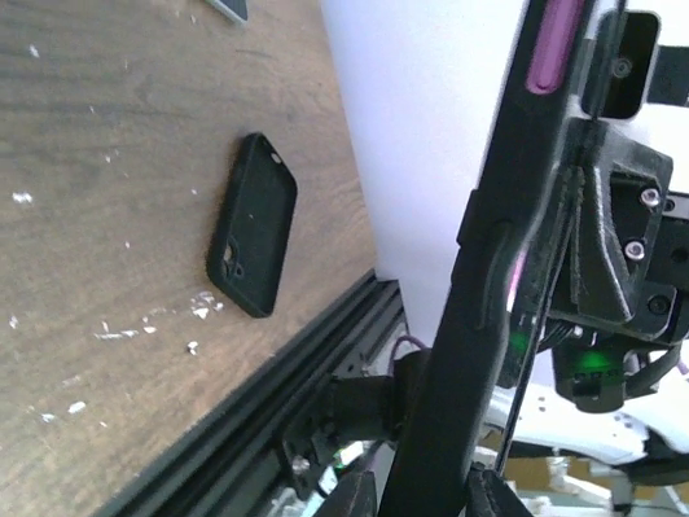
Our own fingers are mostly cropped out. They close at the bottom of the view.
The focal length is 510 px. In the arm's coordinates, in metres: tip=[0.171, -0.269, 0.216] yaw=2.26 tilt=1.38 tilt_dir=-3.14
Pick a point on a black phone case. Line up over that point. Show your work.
Black phone case: at (249, 245)
Where the gripper would land: left of the picture
Offset right in the picture ≈ 0.196 m
Offset up in the picture ≈ 0.214 m
Picture right, in the arm's axes = (cos(yaw), sin(yaw)) = (cos(2.26), sin(2.26)) = (-0.636, 0.772)
Picture up, in the arm's axes = (-sin(yaw), cos(yaw)) = (-0.772, -0.636)
Move = offset right * picture right + offset up * picture up = 0.196 * (-0.636, 0.772) + 0.214 * (-0.772, -0.636) = (-0.290, 0.015) m
Goal = tip + move = (0.171, -0.269) + (-0.290, 0.015) = (-0.119, -0.254) m
Distance to move = sqrt((-0.290)^2 + 0.015^2) = 0.290 m
Lined up before moving (within 0.02 m)? 0.290 >= 0.02, so no
